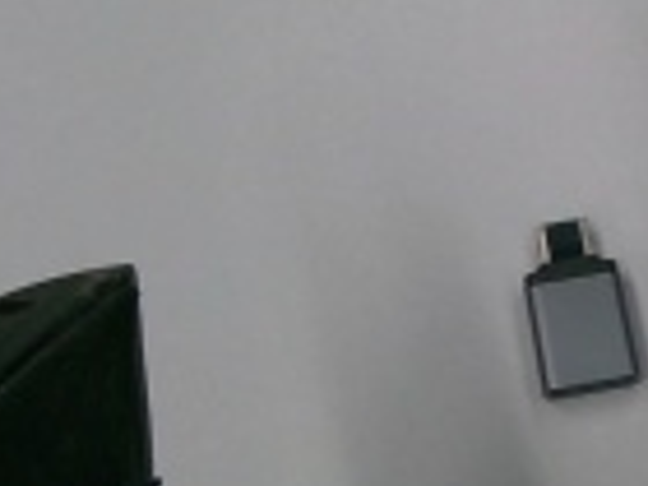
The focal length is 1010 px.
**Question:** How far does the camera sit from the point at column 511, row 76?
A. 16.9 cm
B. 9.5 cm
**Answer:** A.

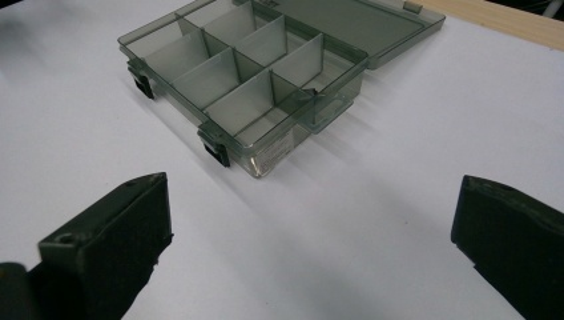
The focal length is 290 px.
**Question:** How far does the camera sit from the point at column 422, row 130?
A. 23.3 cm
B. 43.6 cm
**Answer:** A.

